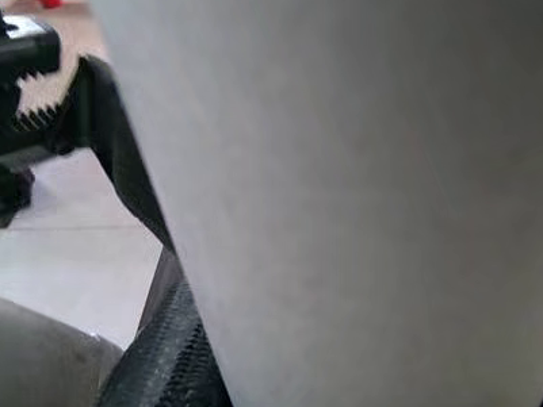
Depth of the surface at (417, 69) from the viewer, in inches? ~1.5 inches
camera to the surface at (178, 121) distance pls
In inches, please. ~1.9 inches
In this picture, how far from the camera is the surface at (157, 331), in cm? ~6.8 centimetres
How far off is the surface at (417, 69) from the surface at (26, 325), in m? ~0.364 metres
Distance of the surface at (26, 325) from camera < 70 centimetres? yes
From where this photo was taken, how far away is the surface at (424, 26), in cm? ~3.7 centimetres
